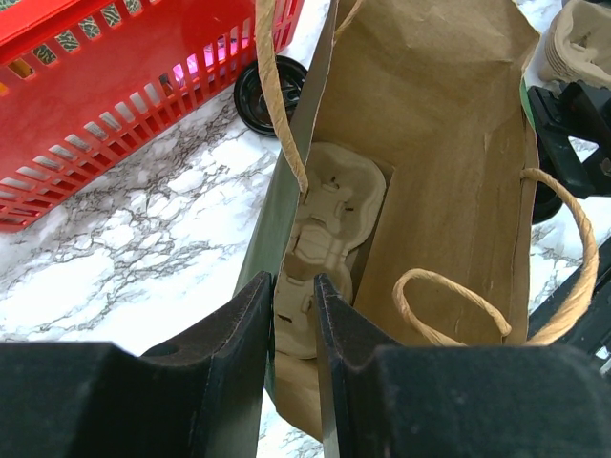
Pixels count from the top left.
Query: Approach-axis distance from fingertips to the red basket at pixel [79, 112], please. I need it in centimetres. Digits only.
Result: 17.6
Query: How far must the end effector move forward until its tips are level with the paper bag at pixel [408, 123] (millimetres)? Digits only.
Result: 179
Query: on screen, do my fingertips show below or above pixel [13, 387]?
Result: above
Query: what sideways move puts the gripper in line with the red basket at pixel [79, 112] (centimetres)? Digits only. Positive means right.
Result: -17.1
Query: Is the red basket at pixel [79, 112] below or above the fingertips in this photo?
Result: above
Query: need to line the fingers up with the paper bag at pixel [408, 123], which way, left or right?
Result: right
